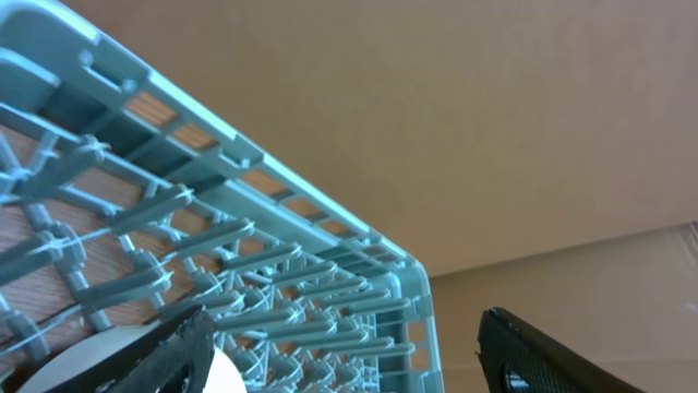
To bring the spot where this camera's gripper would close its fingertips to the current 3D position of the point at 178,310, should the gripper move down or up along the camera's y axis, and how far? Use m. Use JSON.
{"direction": "down", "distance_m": 0.050}

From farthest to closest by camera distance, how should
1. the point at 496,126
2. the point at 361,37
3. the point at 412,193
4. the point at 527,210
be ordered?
1. the point at 527,210
2. the point at 412,193
3. the point at 496,126
4. the point at 361,37

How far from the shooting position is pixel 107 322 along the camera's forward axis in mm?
225

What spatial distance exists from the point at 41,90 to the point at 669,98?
1.675 feet

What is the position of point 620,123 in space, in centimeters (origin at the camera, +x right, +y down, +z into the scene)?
(29.0, -7.5, 37.0)

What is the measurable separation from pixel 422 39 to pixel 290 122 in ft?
0.49

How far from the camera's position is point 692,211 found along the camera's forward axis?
0.53m

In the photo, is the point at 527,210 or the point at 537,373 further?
the point at 527,210

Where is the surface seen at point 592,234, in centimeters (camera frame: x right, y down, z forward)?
(41.7, 6.6, 59.1)

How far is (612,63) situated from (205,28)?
34.4cm

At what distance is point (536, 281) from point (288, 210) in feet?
1.79

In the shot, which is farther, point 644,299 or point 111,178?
point 644,299

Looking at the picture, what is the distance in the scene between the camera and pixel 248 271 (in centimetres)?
32.1

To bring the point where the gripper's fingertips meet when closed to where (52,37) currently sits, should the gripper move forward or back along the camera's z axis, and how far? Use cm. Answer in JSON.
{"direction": "forward", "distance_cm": 8.3}

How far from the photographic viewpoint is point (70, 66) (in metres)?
0.19

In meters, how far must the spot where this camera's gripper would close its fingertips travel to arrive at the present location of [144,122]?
0.20

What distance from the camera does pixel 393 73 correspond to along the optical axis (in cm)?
31.0

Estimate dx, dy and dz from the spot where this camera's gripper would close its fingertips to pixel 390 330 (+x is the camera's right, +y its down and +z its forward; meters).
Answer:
(0.063, 0.150, 0.389)

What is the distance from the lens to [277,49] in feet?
0.95

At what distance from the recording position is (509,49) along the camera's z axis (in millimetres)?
292

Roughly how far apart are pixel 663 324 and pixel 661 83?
41.4 centimetres

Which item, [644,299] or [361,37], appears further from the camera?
[644,299]

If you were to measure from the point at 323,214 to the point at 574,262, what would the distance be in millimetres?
532

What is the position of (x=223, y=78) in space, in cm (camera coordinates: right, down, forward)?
(-10.9, -10.4, 31.4)

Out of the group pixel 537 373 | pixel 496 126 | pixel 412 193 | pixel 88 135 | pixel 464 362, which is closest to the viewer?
pixel 537 373

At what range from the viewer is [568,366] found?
62mm

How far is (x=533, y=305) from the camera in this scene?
643 mm
